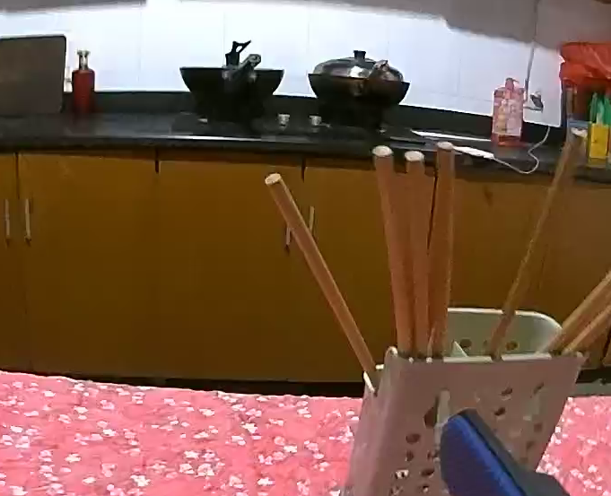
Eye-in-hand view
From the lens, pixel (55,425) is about 0.39 metres away.
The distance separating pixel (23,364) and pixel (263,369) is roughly 0.72 metres.
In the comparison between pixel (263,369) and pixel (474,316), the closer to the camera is pixel (474,316).
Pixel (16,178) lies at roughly 1.30 metres from the camera.
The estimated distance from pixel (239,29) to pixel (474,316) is 1.70 metres.
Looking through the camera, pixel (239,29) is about 1.81 metres away.
